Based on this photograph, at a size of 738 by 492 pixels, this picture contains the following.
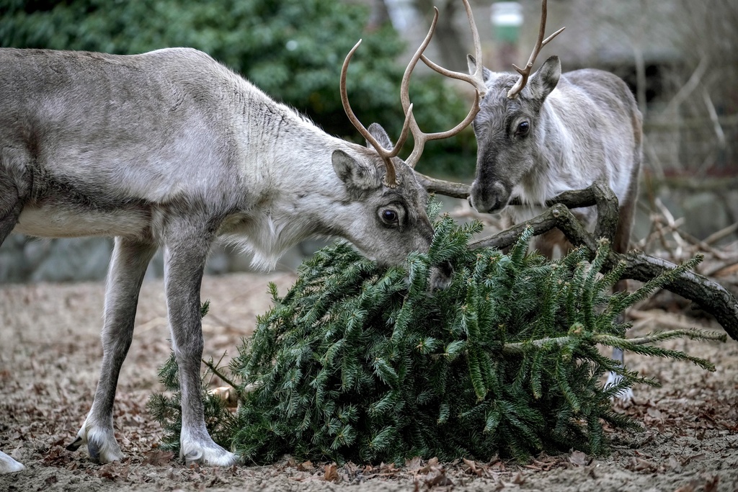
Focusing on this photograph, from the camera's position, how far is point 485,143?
10.2 metres

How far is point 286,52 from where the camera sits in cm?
2134

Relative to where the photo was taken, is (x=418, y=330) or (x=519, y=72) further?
(x=519, y=72)

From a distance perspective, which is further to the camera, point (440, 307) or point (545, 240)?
point (545, 240)

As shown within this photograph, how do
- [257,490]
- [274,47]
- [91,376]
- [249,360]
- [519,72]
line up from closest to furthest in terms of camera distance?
1. [257,490]
2. [249,360]
3. [519,72]
4. [91,376]
5. [274,47]

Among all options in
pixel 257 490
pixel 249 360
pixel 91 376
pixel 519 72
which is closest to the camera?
pixel 257 490

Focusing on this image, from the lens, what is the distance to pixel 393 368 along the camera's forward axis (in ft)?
23.9

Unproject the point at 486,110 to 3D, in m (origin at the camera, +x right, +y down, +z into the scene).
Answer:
(0.80, -0.92, 10.38)

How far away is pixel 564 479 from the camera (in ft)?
21.7

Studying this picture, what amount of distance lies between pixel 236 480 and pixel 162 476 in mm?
433

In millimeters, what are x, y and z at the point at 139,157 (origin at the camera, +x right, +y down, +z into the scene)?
(-1219, -471, 8117)

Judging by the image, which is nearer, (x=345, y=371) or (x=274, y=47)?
(x=345, y=371)

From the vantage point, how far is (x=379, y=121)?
2331 centimetres

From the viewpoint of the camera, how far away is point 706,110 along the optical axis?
2612cm

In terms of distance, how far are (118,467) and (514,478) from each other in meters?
2.14

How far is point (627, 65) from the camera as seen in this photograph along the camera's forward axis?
3300 cm

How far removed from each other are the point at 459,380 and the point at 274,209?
185cm

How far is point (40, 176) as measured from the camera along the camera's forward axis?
7.71 m

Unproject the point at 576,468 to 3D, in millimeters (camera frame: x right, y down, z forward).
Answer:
(934, 1004, 6891)

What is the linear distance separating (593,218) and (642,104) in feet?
46.3

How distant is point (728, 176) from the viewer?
1019 inches

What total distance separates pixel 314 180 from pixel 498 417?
88.9 inches

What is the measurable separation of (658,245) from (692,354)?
7045mm
